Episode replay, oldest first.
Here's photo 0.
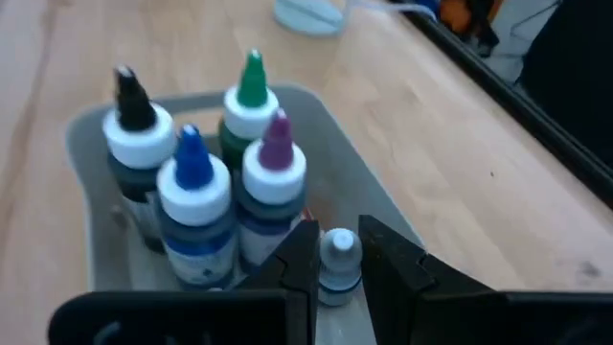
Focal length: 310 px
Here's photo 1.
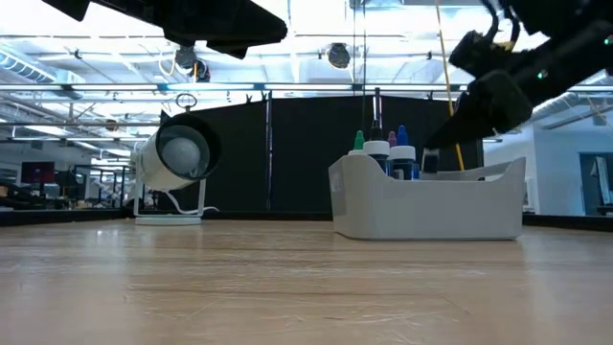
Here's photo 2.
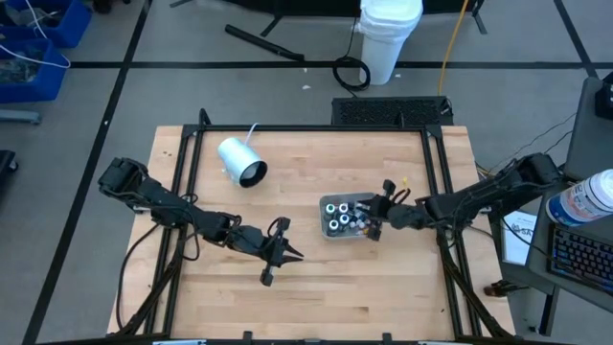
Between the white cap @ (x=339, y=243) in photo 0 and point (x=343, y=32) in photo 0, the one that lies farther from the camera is point (x=343, y=32) in photo 0.
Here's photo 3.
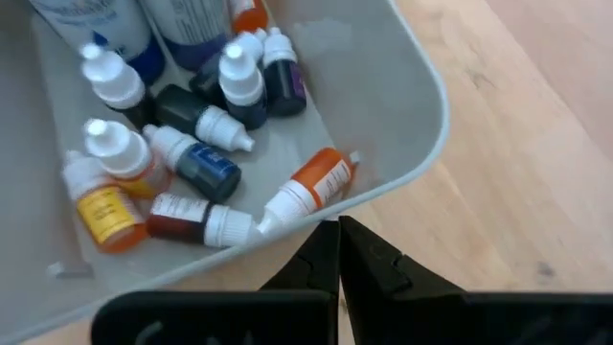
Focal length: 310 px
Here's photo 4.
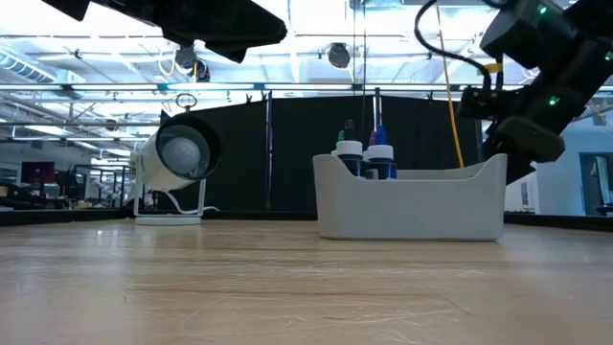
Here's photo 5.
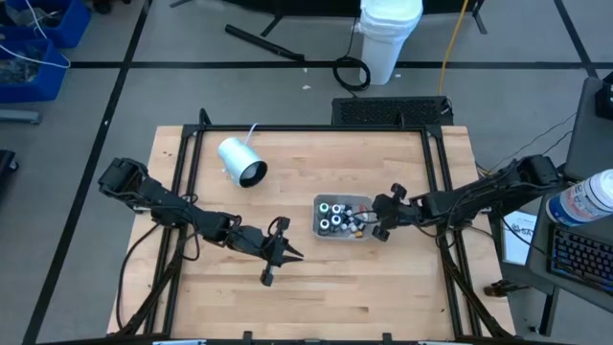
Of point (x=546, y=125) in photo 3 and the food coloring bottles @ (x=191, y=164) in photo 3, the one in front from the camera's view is the food coloring bottles @ (x=191, y=164) in photo 3.
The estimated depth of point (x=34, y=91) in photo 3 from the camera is 14.8 centimeters.
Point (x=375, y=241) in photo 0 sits 8.3 centimeters from the camera.
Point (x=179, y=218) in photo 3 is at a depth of 12.1 centimeters.
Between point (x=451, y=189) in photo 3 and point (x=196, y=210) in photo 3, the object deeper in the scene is point (x=451, y=189) in photo 3.
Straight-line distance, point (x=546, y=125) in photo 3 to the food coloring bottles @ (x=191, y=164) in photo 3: 19.5 centimeters.
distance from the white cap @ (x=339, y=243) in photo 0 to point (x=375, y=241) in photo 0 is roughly 1.3 centimeters
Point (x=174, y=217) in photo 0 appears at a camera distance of 12.4 centimeters.
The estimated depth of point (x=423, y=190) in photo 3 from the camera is 16.0 centimeters.
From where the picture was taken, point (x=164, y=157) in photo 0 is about 13.8 centimeters away.
